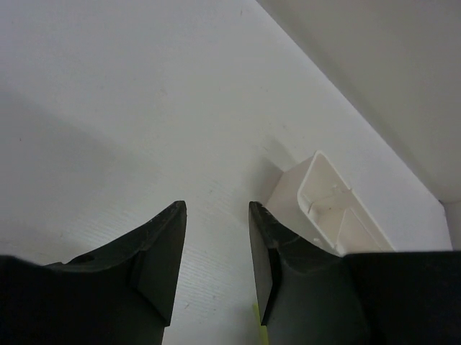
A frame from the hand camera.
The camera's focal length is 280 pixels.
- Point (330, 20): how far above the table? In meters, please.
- 0.061 m
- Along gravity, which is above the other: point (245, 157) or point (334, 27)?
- point (334, 27)
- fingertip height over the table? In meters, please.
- 0.112 m
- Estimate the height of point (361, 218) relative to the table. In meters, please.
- 0.051 m
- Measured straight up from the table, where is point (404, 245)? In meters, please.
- 0.000 m
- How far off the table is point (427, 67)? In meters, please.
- 0.140 m
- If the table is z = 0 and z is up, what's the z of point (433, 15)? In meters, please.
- 0.183 m
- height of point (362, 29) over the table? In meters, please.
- 0.093 m
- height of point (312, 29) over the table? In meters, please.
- 0.028 m
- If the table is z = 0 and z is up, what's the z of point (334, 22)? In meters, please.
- 0.064 m
